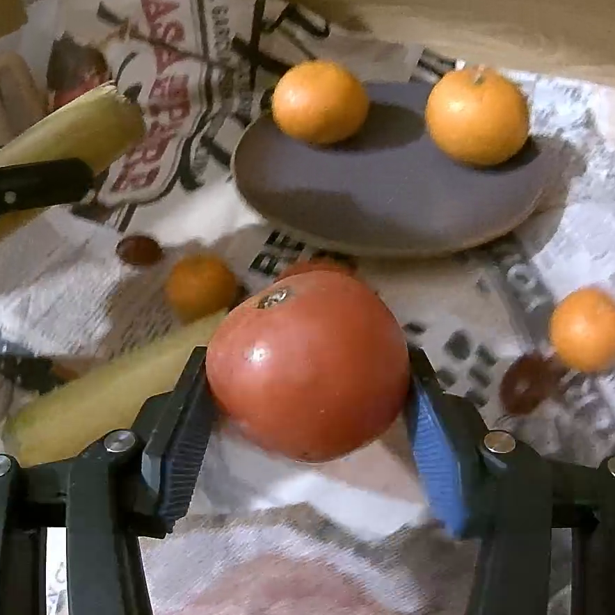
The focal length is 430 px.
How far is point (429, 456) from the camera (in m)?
0.083
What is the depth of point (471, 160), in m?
0.242
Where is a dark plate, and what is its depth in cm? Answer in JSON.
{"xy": [381, 191], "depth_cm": 24.9}
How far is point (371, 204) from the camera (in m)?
0.240
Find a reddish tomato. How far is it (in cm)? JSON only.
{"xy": [308, 364], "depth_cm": 8.6}
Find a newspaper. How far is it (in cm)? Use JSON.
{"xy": [296, 580], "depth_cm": 11.4}
